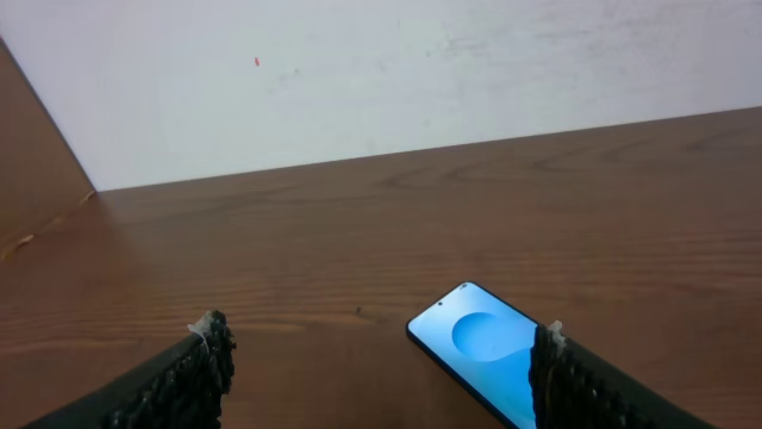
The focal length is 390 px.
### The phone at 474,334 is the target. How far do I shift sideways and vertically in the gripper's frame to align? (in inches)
right: 2.6 inches, then down: 5.1 inches

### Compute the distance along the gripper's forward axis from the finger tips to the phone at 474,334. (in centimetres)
about 14.4 centimetres

